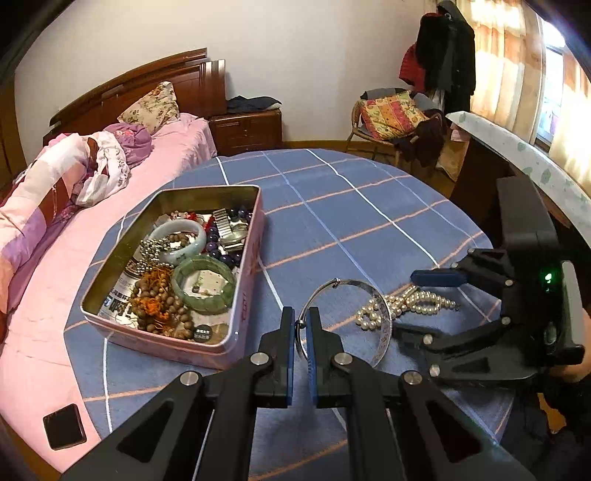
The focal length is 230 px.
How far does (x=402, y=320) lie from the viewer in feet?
0.62

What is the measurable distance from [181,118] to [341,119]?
143.2 centimetres

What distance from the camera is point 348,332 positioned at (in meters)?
0.18

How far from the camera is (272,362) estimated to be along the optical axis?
0.08m

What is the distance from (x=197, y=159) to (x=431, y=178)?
6.272 feet

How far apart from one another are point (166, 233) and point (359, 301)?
23.4cm

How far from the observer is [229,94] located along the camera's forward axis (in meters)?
1.51

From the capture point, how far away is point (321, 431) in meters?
0.12

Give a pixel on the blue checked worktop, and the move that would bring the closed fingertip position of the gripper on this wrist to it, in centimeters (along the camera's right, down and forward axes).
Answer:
(332, 229), offset (4.3, -6.6, 14.4)

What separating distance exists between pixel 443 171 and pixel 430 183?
0.42m

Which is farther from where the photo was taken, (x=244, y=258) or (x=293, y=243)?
(x=293, y=243)

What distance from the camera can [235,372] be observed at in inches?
2.76

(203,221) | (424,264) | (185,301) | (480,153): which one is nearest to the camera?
(185,301)

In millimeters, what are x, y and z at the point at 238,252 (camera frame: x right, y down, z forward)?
(-62, -3, 231)

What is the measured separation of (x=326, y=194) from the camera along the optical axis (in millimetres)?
328

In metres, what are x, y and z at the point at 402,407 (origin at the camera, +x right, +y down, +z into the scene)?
(0.034, 0.050, 0.056)

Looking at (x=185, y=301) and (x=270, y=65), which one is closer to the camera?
(x=185, y=301)

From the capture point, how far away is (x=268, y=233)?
269mm
